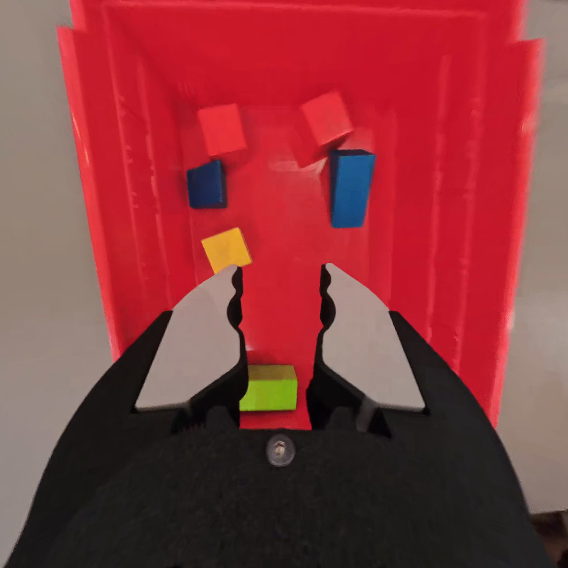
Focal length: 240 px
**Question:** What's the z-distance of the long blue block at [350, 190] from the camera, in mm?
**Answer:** It's 197 mm away.

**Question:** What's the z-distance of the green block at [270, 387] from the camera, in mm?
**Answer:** It's 206 mm away.

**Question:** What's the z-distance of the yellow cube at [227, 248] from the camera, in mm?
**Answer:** It's 183 mm away.

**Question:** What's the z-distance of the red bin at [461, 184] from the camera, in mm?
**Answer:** It's 152 mm away.

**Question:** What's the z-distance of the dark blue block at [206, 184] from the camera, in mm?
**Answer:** It's 183 mm away.

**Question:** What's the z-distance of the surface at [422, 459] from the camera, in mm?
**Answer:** It's 48 mm away.

